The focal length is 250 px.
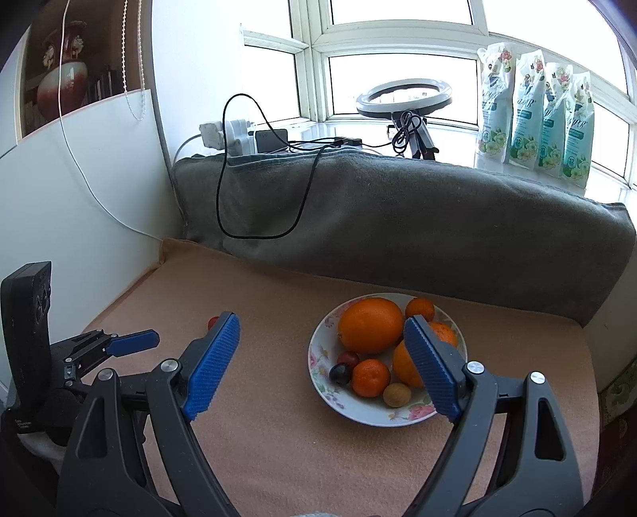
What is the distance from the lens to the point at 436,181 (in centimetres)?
23.6

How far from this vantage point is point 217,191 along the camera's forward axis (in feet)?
1.149

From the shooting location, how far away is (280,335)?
30.8cm

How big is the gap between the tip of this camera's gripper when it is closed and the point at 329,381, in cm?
14.0

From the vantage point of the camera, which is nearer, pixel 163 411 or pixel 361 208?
pixel 163 411

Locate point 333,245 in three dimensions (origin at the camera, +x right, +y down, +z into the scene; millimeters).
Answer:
(17, -7, 318)

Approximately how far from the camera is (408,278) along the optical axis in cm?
31.8

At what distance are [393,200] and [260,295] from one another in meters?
0.244

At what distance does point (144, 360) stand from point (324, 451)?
280mm

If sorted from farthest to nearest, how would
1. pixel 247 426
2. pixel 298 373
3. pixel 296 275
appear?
pixel 296 275, pixel 298 373, pixel 247 426

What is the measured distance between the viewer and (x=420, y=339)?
0.091 metres

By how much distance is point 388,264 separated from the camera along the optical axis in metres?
0.313

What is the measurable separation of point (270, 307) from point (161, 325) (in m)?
0.191

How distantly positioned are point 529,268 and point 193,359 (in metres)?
0.348

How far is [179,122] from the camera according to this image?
41.9cm

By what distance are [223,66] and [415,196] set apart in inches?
23.22

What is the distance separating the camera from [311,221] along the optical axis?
1.077 feet

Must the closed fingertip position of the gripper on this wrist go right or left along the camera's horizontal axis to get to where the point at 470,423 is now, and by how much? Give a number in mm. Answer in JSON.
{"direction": "right", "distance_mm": 40}

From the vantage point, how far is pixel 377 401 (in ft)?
0.691

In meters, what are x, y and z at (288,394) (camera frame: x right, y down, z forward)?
(-0.035, 0.159, 0.236)

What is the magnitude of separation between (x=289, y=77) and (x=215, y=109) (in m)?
0.512

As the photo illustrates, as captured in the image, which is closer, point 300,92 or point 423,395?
point 423,395

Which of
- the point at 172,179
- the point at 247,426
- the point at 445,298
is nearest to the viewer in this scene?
the point at 247,426

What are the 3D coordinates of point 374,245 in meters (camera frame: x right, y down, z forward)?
(0.067, -0.007, 0.299)

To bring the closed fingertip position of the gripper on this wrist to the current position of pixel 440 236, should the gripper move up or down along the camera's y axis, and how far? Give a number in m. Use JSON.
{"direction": "up", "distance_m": 0.053}

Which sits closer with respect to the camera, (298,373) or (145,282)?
(298,373)

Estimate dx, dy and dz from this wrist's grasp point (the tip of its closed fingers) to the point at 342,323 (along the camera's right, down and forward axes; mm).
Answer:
(23, 44, 130)
